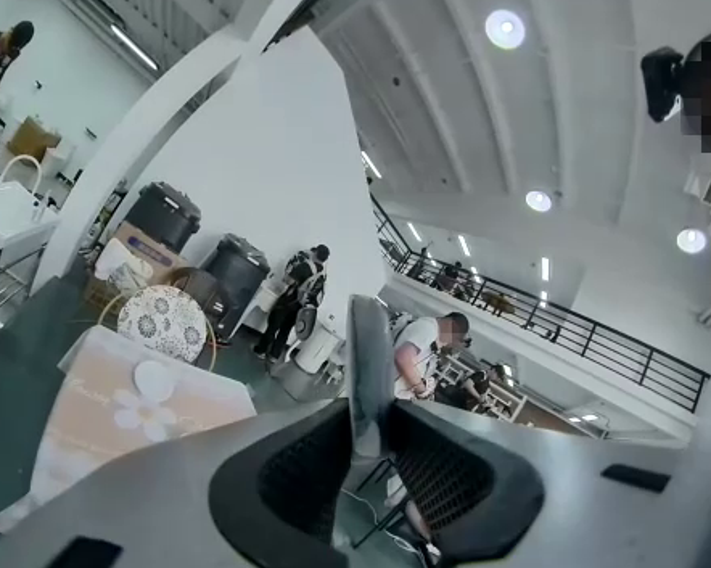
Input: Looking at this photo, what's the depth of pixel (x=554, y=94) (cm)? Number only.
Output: 293.9
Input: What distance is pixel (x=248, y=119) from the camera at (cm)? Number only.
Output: 237.9
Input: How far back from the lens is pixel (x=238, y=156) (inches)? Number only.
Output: 97.9
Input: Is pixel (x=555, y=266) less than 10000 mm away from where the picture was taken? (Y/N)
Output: Y
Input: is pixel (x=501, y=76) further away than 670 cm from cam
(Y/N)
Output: N
